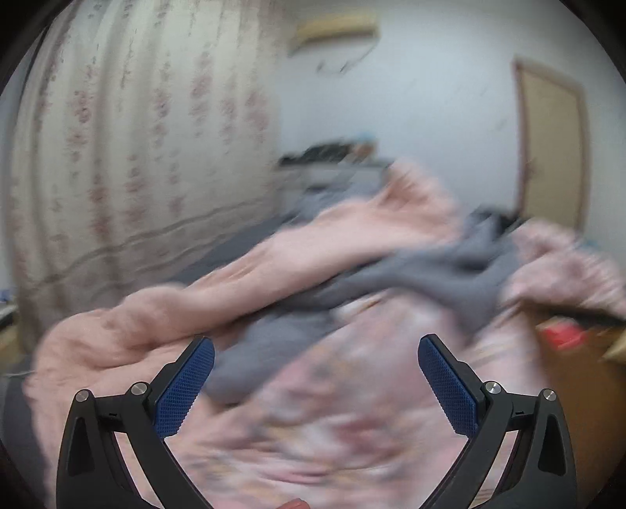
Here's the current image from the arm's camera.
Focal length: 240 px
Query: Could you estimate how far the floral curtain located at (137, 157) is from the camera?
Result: Roughly 0.781 meters.
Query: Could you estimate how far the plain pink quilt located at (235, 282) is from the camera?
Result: Roughly 0.289 meters.
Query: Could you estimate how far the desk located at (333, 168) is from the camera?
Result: Roughly 1.731 meters.
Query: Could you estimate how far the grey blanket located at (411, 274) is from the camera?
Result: Roughly 0.275 meters.
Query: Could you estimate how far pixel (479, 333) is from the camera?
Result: Roughly 0.253 meters.
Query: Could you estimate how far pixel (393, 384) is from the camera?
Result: Roughly 0.199 meters.
